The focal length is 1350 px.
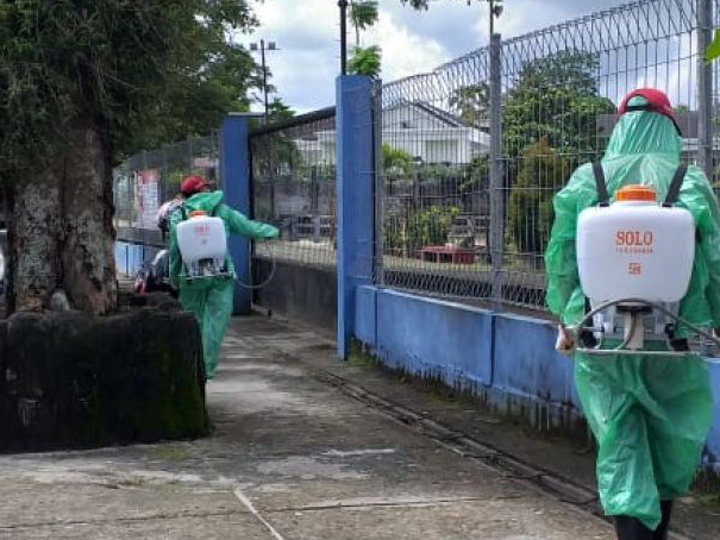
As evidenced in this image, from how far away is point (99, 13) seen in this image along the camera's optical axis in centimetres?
741

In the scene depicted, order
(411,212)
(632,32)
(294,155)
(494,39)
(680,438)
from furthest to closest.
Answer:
1. (294,155)
2. (411,212)
3. (494,39)
4. (632,32)
5. (680,438)

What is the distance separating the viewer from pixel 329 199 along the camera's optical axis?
41.9 feet

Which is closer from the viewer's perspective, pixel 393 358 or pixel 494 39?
pixel 494 39

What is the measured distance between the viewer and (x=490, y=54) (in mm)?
8300

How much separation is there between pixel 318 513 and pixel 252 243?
1034cm

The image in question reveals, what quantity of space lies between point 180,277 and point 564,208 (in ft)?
18.3

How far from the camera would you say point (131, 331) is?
7.60 metres

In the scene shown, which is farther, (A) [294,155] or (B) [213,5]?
(A) [294,155]

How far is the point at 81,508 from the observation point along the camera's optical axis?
20.0ft

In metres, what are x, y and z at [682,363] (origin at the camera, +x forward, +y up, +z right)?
(4.80, -0.33, 1.15)

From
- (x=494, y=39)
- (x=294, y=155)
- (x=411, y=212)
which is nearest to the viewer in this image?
(x=494, y=39)

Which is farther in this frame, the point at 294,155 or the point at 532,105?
the point at 294,155

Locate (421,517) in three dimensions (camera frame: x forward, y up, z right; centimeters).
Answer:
(592, -109, 27)

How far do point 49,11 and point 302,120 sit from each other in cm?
652

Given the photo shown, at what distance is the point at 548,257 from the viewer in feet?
16.3

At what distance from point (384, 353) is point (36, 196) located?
11.8ft

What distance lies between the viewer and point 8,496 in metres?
6.34

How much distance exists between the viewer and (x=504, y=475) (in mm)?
6846

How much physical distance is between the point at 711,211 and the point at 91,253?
436 centimetres

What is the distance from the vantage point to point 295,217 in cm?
1425

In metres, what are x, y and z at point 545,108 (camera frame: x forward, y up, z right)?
(7.60, 0.91, 1.05)

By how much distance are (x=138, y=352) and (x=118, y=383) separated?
0.21 meters
